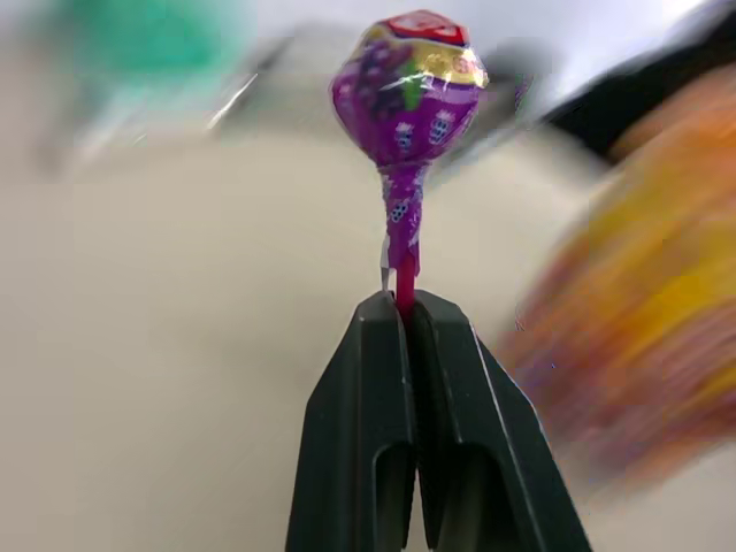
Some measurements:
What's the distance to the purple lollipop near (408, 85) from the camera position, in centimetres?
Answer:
Somewhere near 8.4 cm.
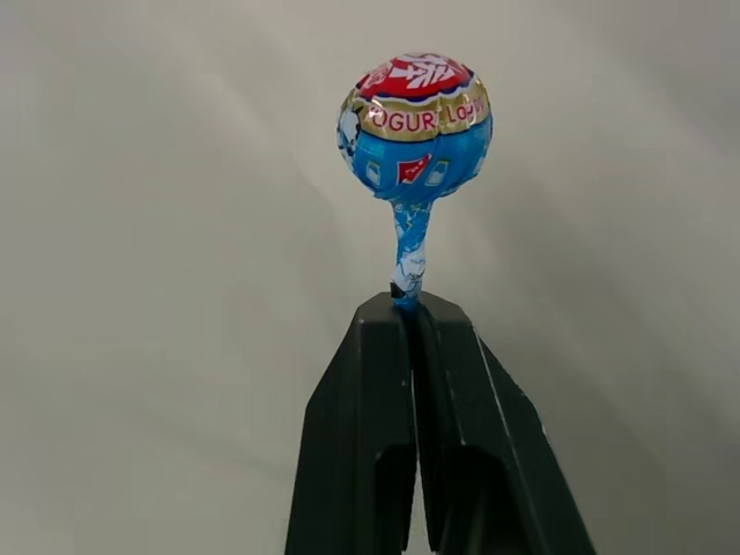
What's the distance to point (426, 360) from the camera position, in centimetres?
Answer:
Somewhere near 7.1 cm.
